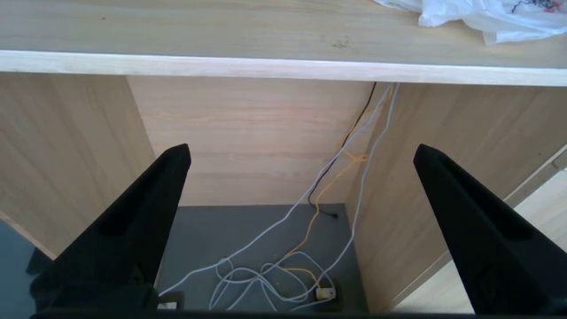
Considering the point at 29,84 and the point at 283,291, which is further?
the point at 283,291

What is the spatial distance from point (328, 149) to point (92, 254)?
3.154 ft

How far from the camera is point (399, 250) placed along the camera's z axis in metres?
0.816

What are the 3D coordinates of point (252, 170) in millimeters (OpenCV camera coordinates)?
(-113, 13, 1080)

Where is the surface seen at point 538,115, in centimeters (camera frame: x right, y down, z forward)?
(37.6, -7.7, 42.6)

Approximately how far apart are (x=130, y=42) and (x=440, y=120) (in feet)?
2.000

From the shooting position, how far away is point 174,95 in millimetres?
826

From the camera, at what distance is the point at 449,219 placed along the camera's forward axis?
0.345 ft

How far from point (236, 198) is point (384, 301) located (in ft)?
2.138

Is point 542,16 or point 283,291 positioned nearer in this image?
point 542,16

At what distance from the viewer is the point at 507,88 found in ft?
1.557

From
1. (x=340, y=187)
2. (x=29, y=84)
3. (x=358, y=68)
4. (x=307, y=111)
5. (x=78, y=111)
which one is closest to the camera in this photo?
(x=358, y=68)

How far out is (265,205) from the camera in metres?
1.236

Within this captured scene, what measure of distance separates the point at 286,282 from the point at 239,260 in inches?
7.46

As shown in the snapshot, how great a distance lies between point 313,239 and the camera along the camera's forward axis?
1.153m

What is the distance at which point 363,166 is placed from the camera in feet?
3.425

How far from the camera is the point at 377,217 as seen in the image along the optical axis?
942 mm

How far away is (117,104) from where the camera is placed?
732 millimetres

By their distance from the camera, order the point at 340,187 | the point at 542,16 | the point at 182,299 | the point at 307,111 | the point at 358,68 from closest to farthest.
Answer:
the point at 358,68 → the point at 542,16 → the point at 307,111 → the point at 182,299 → the point at 340,187

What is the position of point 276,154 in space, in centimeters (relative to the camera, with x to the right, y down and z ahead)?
(-2.0, -4.3, 102.5)

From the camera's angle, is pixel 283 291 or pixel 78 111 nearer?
pixel 78 111

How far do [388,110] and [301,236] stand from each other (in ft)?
1.941

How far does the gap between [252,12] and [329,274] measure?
3.218 feet
